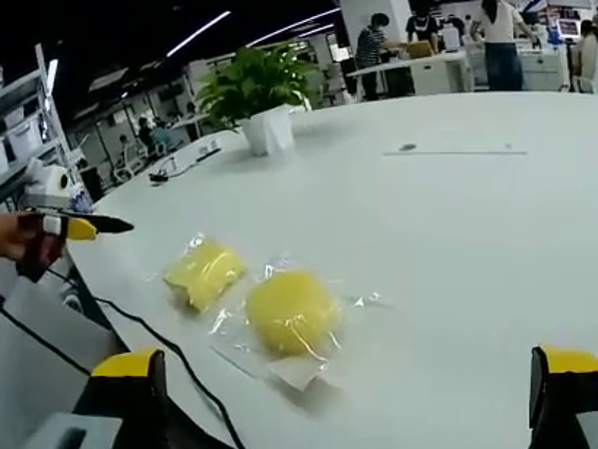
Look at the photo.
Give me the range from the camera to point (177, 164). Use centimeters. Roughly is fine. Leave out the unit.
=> 134
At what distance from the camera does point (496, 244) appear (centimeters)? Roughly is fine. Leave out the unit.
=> 28
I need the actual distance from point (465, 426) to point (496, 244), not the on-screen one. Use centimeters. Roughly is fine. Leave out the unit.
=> 20
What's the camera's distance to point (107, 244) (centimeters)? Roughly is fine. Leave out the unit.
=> 75
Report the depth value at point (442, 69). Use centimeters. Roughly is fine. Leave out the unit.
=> 260
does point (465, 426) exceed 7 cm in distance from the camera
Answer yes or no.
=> yes
